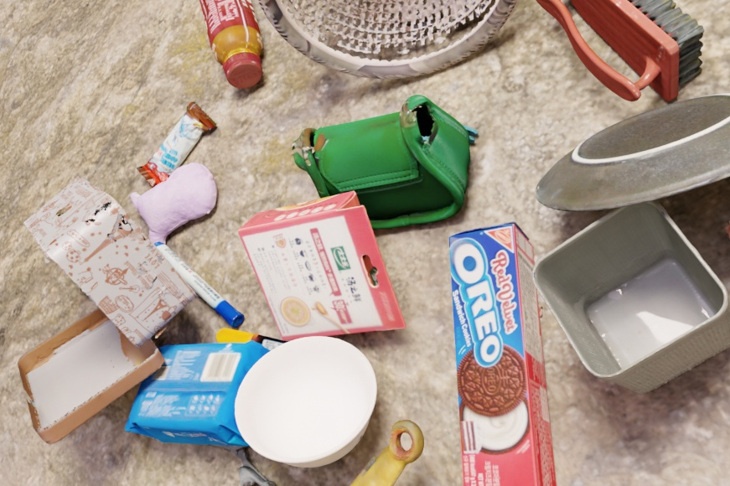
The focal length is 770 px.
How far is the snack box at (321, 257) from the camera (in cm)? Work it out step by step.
Edge pixels: (298, 203), (343, 334)
Actual size ≈ 11.9 cm
Size in pixels = √((343 − 298)² + (334 − 203)²) = 139 px
Depth = focal length × actual size ÷ size in pixels = 770 × 11.9 ÷ 139 = 65.9 cm
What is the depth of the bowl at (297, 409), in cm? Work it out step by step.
Edge pixels: (234, 401), (376, 401)
Actual size ≈ 11.8 cm
Size in pixels = 376 − 234 = 142 px
Depth = focal length × actual size ÷ size in pixels = 770 × 11.8 ÷ 142 = 64.0 cm
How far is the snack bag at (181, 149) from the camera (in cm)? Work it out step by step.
Edge pixels: (205, 112), (144, 178)
Actual size ≈ 10.2 cm
Size in pixels = √((205 − 144)² + (178 − 112)²) = 90 px
Depth = focal length × actual size ÷ size in pixels = 770 × 10.2 ÷ 90 = 87.3 cm
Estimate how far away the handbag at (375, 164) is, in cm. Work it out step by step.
Edge pixels: (293, 159), (469, 159)
Actual size ≈ 14.9 cm
Size in pixels = 469 − 293 = 176 px
Depth = focal length × actual size ÷ size in pixels = 770 × 14.9 ÷ 176 = 65.2 cm
